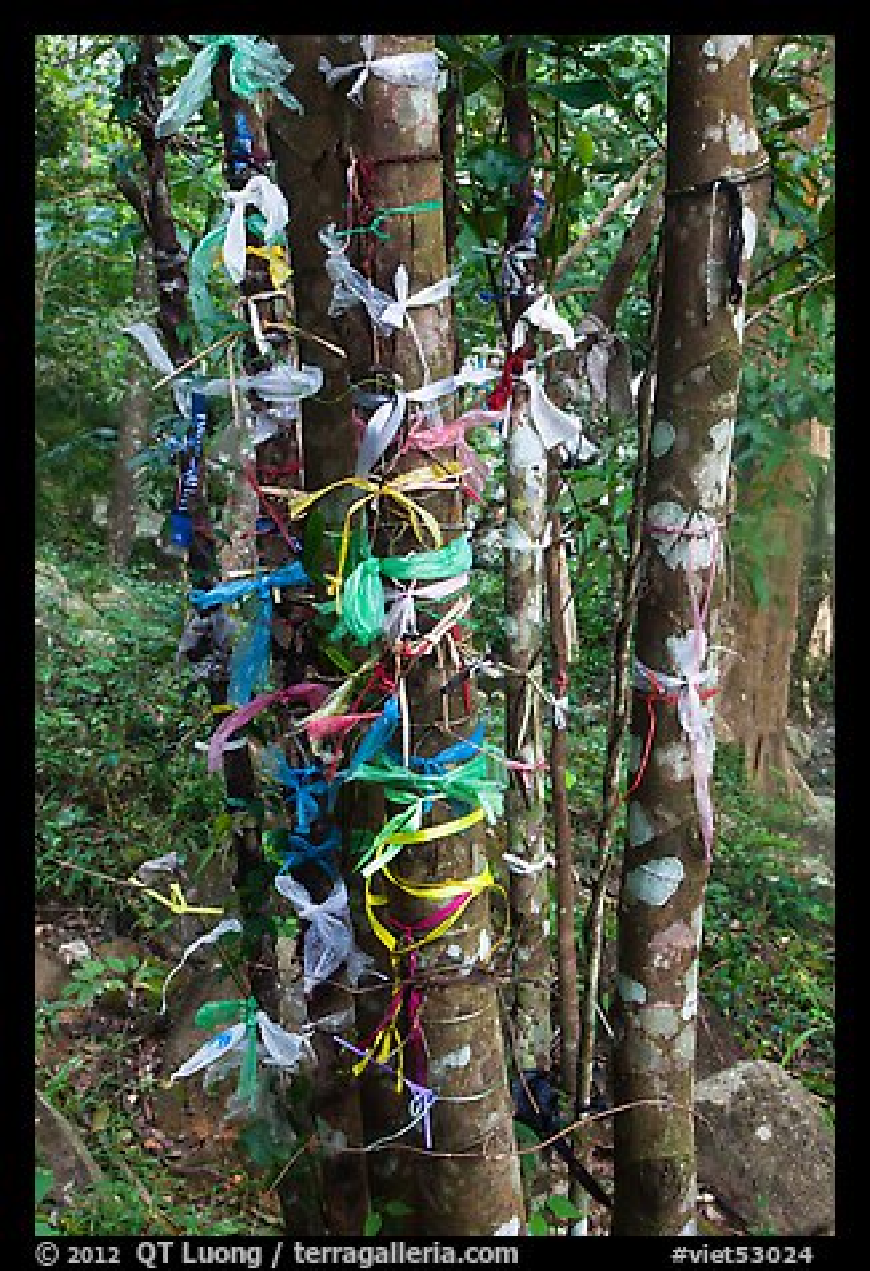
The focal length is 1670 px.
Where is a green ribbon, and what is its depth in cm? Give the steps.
Position in the image: (244, 78)
Opposite edges: (161, 110), (281, 54)
Apparent size = √((281 - 161)² + (110 - 54)²) = 132 px
Physical size ≈ 15.2 cm
Distance = focal length · physical size / apparent size = 1670 · 15.2 / 132 = 192.3 cm
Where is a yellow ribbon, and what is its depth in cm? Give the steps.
Position in the image: (398, 951)
Opposite edges: (358, 1074), (479, 810)
Apparent size = √((479 - 358)² + (1074 - 810)²) = 290 px
Physical size ≈ 35.2 cm
Distance = focal length · physical size / apparent size = 1670 · 35.2 / 290 = 202.7 cm
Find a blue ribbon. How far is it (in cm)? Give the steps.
Position in the image: (257, 631)
Opposite edges: (236, 703), (260, 575)
Apparent size = √((260 - 236)² + (703 - 575)²) = 130 px
Physical size ≈ 16.3 cm
Distance = focal length · physical size / apparent size = 1670 · 16.3 / 130 = 209.4 cm
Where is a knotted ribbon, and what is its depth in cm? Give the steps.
Position in the image: (409, 954)
Opposite edges: (396, 1088), (433, 885)
Apparent size = √((433 - 396)² + (1088 - 885)²) = 206 px
Physical size ≈ 24.6 cm
Distance = focal length · physical size / apparent size = 1670 · 24.6 / 206 = 199.4 cm
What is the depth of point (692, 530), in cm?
217.0
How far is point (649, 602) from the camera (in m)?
2.217
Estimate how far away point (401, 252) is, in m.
1.910
